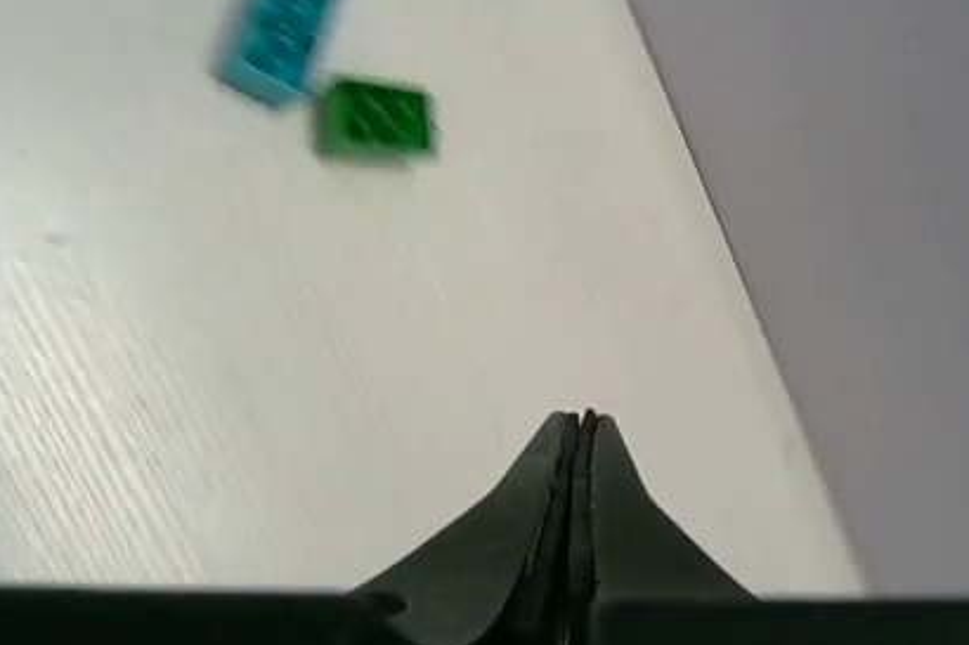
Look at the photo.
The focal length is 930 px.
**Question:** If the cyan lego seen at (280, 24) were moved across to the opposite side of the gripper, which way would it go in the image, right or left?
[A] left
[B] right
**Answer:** [B]

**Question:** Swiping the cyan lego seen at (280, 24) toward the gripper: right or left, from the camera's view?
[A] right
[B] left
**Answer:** [A]

